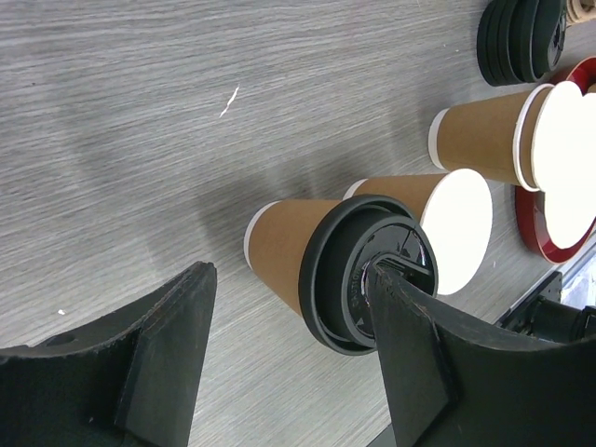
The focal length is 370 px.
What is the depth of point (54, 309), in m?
0.198
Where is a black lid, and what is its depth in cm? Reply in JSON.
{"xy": [367, 228], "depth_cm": 17.7}
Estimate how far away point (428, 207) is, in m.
0.227
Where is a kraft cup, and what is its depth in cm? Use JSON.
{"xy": [472, 134], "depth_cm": 31.6}
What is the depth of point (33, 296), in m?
0.191
